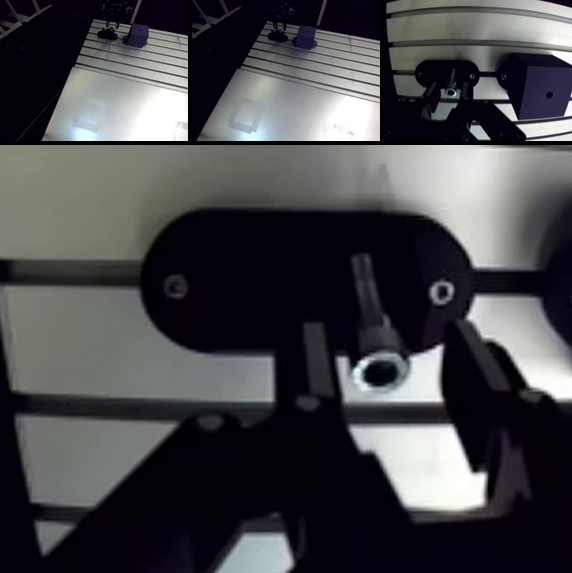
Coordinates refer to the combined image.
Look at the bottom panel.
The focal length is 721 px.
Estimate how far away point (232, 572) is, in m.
0.27
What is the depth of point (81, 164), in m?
0.22
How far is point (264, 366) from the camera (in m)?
0.24
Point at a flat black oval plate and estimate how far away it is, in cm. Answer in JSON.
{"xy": [242, 284], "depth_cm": 21.6}
